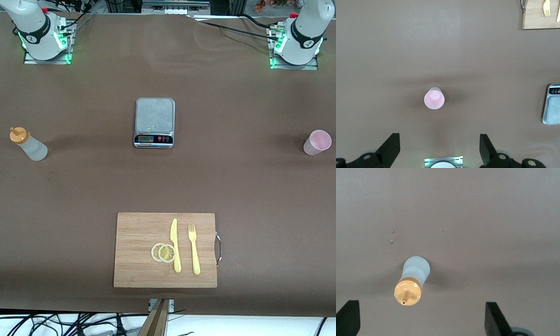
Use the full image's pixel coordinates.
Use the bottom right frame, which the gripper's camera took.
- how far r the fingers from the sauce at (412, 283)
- 25.7 centimetres.
